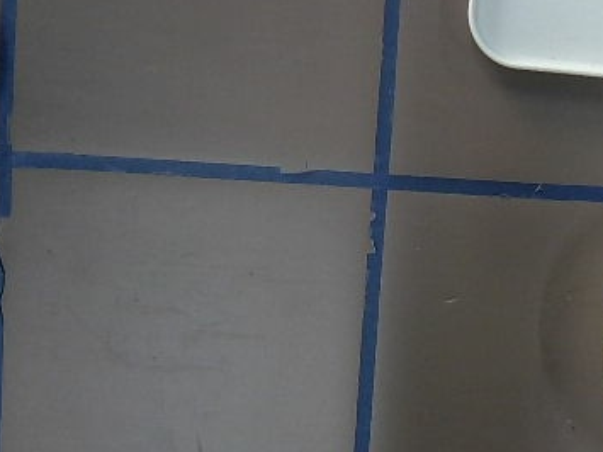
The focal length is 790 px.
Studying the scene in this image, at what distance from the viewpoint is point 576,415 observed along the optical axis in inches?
19.57

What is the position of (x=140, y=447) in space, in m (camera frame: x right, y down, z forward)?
(-0.105, 0.146, 0.524)

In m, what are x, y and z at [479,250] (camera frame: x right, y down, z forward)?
(0.115, 0.016, 0.498)

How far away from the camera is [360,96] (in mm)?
499

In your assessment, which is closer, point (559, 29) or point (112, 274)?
point (559, 29)

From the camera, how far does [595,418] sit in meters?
0.496

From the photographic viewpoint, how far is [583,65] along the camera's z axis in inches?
19.02

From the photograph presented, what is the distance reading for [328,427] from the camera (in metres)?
0.512

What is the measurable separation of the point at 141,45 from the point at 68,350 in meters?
0.203

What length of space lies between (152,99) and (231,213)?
8.8 centimetres

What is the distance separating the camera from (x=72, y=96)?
516 mm

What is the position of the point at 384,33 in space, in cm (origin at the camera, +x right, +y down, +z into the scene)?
(5.3, -12.2, 49.6)

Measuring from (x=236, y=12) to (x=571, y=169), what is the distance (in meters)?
0.235

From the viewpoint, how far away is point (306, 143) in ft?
1.654

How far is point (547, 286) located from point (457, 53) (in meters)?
0.160

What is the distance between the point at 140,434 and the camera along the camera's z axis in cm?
52.3

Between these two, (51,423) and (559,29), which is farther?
(51,423)

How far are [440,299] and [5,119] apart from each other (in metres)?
0.302

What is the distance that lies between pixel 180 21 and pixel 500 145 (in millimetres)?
217

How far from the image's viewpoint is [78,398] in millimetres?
525
